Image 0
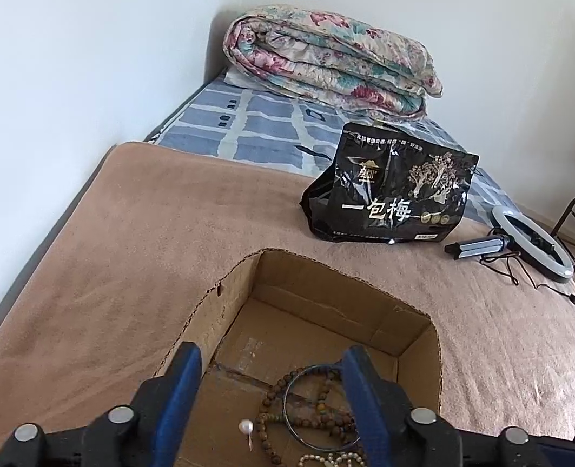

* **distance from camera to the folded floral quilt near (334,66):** 97.7 cm
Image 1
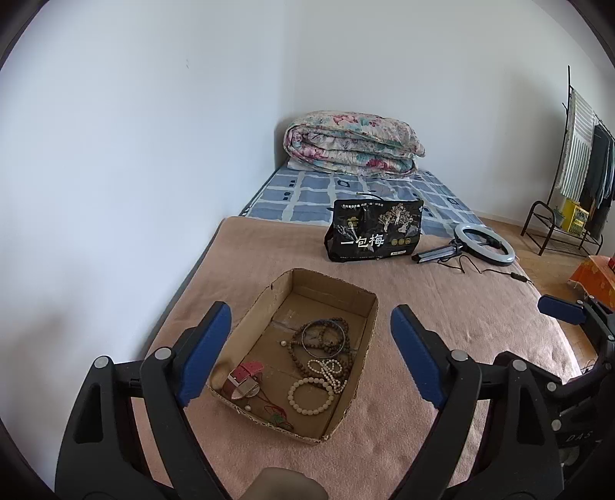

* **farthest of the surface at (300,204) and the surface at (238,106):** The surface at (300,204)
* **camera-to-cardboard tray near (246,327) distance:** 32.5 cm
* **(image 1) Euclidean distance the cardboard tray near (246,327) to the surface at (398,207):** 41.0 cm
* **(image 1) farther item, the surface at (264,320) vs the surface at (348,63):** The surface at (348,63)
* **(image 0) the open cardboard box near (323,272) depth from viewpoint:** 27.2 cm
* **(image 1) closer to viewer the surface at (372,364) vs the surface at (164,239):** The surface at (372,364)
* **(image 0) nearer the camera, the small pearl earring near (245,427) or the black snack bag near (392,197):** The small pearl earring
